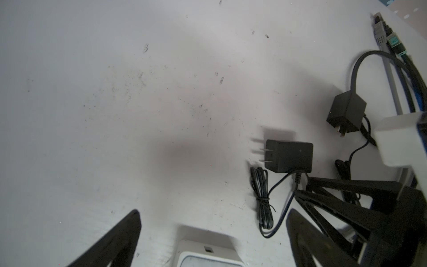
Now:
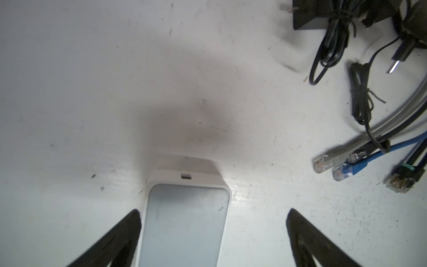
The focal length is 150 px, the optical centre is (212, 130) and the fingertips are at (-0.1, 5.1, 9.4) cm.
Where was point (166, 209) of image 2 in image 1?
out of view
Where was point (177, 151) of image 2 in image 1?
[202, 224]
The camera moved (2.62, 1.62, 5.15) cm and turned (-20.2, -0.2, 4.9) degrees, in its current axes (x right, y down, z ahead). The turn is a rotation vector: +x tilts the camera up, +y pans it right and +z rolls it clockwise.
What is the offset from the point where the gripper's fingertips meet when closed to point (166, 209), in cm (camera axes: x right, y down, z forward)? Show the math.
Match in image 1: out of view, so can't triangulate
Depth ≈ 11.6 cm
Right of the camera ≈ -3.5 cm
Down from the camera ≈ 5.7 cm
From the fingertips = (right, down, depth) - fingertips = (-3.5, 5.7, 11.6) - (-0.1, 5.1, 9.4) = (-3.4, 0.6, 2.2) cm
Between the fingers? no
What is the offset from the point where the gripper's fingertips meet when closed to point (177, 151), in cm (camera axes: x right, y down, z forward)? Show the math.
Match in image 1: (202, 224)
Lens distortion: small
With the camera's turn undone = (202, 224) rotated by (20.2, 0.2, -4.9) degrees = (209, 162)
Disparity in x = 209 - 177 = 32 px
Pixels from centre = 209 - 212 = -3 px
Depth = (focal length * move right - pixels from centre * move ahead) / disparity = (150 * 2.62 - (-3) * 5.15) / 32 = (393 - (-15.45)) / 32 = 408.45 / 32 = 12.8 cm
Right of the camera = (x - centre x) * depth / focal length = (177 - 212) * 12.8 / 150 = -3.0 cm
Down from the camera = (y - centre y) * depth / focal length = (151 - 130) * 12.8 / 150 = 1.8 cm
From the fingertips = (right, down, depth) - fingertips = (-3.0, 1.8, 12.8) - (-0.1, 5.1, 9.4) = (-2.9, -3.3, 3.4) cm
Between the fingers? no
